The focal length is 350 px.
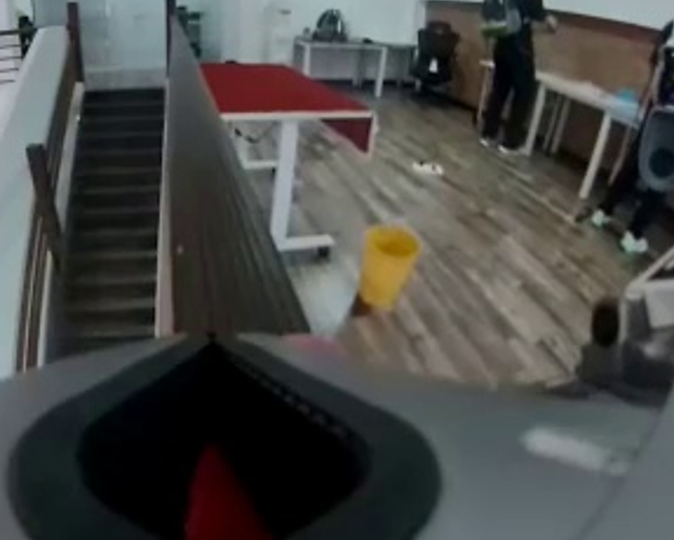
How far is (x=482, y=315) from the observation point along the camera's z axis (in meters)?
1.47

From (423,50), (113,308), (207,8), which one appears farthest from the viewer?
(207,8)

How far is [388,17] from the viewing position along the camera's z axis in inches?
167.26

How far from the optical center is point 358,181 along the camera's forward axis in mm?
2220

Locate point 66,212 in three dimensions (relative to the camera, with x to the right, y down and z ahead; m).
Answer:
(-2.435, -0.415, 2.587)

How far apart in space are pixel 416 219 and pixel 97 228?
275.8 centimetres

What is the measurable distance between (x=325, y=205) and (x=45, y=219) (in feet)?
7.63

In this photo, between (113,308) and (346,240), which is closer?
(346,240)

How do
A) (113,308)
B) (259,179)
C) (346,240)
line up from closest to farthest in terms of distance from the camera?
(346,240) < (259,179) < (113,308)

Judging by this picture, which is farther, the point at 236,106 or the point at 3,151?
the point at 3,151

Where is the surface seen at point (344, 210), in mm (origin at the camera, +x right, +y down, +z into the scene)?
(44, -312, 1926)

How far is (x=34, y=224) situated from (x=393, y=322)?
2648mm

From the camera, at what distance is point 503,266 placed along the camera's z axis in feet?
5.74

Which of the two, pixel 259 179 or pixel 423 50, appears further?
pixel 423 50

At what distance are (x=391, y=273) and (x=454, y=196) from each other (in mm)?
1165

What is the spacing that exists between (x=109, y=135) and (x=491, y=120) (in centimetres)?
386.7

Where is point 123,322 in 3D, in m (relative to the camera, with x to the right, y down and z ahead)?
(-1.732, 0.540, 2.677)

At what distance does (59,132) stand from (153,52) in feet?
8.12

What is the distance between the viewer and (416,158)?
2.65 metres

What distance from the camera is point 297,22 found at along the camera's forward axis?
3.78 metres

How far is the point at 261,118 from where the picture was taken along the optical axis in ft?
3.34

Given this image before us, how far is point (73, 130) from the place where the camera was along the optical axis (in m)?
2.72

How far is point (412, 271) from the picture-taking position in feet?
5.29
